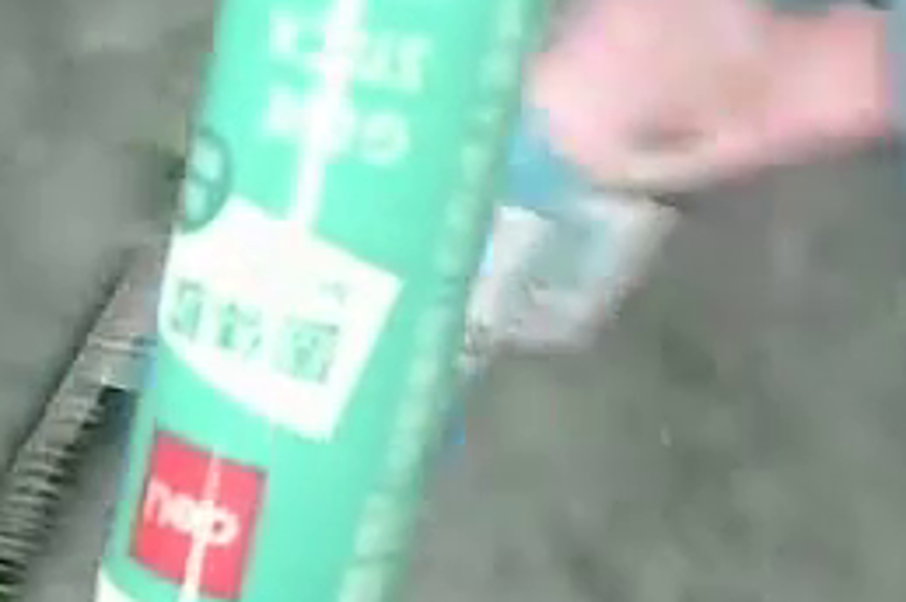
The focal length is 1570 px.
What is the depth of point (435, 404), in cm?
11.4
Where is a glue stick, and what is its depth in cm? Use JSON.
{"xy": [341, 236], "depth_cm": 10.5}
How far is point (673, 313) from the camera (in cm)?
23.6
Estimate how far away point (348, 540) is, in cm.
11.3
